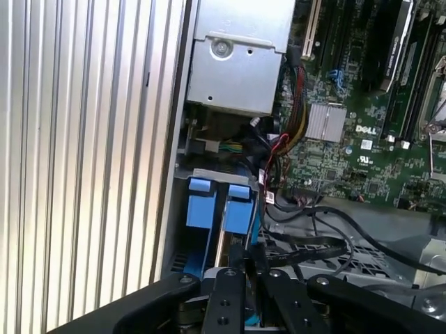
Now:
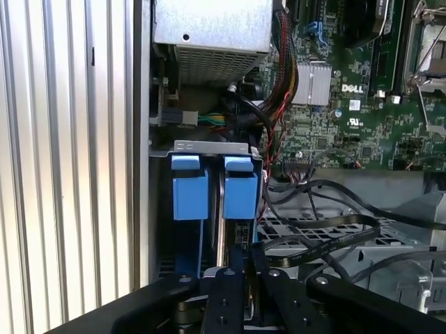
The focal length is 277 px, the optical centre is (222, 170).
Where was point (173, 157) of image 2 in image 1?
[192, 180]
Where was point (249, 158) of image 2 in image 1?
[248, 188]
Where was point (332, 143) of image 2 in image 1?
[340, 176]
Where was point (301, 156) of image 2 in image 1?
[310, 184]
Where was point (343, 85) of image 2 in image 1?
[358, 126]
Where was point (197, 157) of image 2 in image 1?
[209, 182]
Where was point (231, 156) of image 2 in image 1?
[234, 184]
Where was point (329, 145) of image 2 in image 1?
[337, 177]
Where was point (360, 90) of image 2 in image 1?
[373, 132]
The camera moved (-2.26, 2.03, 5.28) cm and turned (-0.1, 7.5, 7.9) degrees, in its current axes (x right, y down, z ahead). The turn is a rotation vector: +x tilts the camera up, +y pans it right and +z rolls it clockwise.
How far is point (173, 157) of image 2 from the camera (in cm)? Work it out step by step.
In image 1: (192, 180)
Lens distortion: small
With the camera's turn undone = (192, 180) rotated by (0.1, -7.5, -7.9) degrees = (156, 186)
Parallax in y = 186 - 157 = 29 px
Pixels from centre = 186 - 170 = 16 px
Depth = (focal length * move down - pixels from centre * move ahead) / parallax = (277 * 2.03 - 16 * 5.28) / 29 = (562.31 - 84.48) / 29 = 477.83 / 29 = 16.5 cm
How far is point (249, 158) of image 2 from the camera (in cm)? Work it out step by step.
In image 1: (248, 188)
Lens distortion: small
With the camera's turn undone = (248, 188) rotated by (0.1, -7.5, -7.9) degrees = (214, 186)
Parallax in x = 214 - 249 = -35 px
Pixels from centre = 214 - 222 = -8 px
Depth = (focal length * move right - pixels from centre * move ahead) / parallax = (277 * (-2.26) - (-8) * 5.28) / (-35) = (-626.02 - (-42.24)) / (-35) = -583.78 / (-35) = 16.7 cm
